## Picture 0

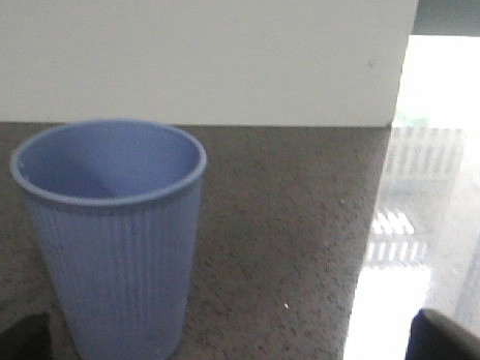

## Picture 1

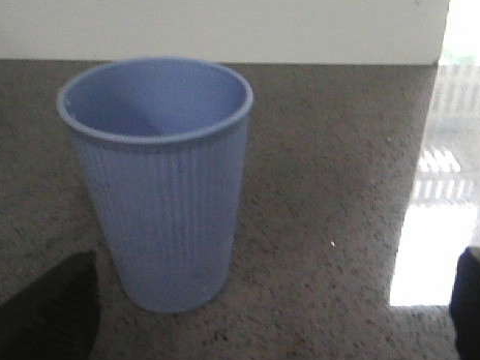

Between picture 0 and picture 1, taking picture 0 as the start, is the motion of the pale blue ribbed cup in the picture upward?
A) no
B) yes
B
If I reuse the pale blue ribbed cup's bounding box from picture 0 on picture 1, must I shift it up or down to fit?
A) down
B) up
B
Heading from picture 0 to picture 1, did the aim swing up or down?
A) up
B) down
B
